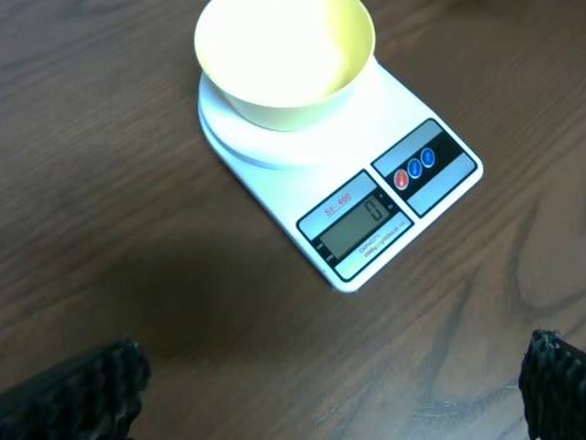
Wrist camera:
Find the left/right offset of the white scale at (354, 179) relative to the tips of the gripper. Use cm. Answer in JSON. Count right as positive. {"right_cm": 1.2}
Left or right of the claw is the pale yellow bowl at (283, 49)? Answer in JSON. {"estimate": "left"}
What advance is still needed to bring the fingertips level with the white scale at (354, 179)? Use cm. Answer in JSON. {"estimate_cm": 20.4}
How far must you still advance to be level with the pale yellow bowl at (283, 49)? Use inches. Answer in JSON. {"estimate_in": 10.1}
